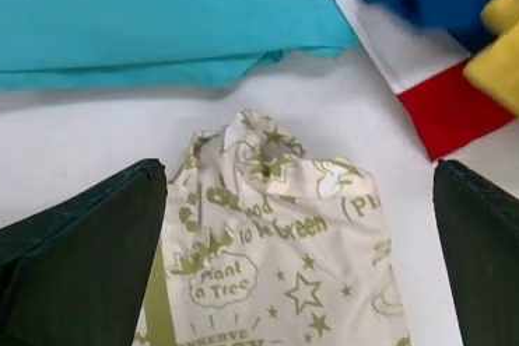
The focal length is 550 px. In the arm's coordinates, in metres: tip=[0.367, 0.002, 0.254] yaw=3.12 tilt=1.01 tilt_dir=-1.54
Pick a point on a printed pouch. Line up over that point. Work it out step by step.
Printed pouch: pixel (273, 229)
Going straight down, the gripper lands at: (334, 173)
Gap right in the image ≈ -0.041 m
Gap up in the image ≈ -0.036 m
Image right, in the arm's axes = (cos(yaw), sin(yaw)) = (cos(3.12), sin(3.12)) = (-1.000, 0.022)
Image up, in the arm's axes = (-sin(yaw), cos(yaw)) = (-0.022, -1.000)
Move = gap right × image right + gap up × image up = -0.041 × (-1.000, 0.022) + (-0.036) × (-0.022, -1.000) = (0.042, 0.035) m
New position = tip + move = (0.367, 0.002) + (0.042, 0.035) = (0.409, 0.037) m
Distance to move = √(0.042² + 0.035²) = 0.055 m
Lined up to begin with (within 0.02 m)? 0.055 ≥ 0.02, so no
